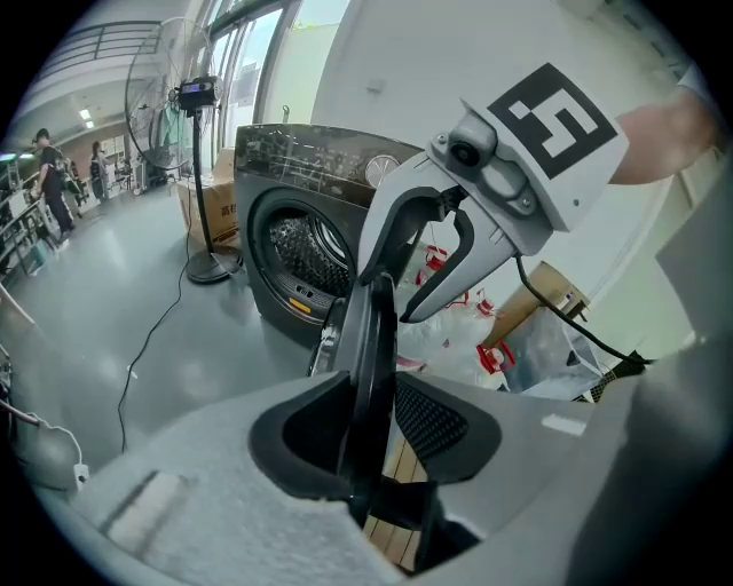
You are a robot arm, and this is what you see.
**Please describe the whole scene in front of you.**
You are in a bright indoor space with a grey floor, facing a dark front-loading washing machine with its door open. A white gripper with a black-and-white marker on it is reaching in from the right, with part of a person's arm behind it. A tall standing fan and cardboard boxes are to the left, with a couple of people farther back and clear containers with red parts near the wall.

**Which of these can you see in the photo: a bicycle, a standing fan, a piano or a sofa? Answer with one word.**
Fan

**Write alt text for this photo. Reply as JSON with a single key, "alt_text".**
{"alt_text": "Fisheye view of a white gripper with a square black-and-white marker beside an open dark front-loading washing machine, with a standing fan and people in the background."}

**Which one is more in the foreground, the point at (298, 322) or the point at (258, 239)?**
the point at (258, 239)

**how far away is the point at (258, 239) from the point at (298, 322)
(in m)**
0.353 metres

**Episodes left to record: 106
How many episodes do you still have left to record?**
106 episodes

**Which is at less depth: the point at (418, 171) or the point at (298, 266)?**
the point at (418, 171)

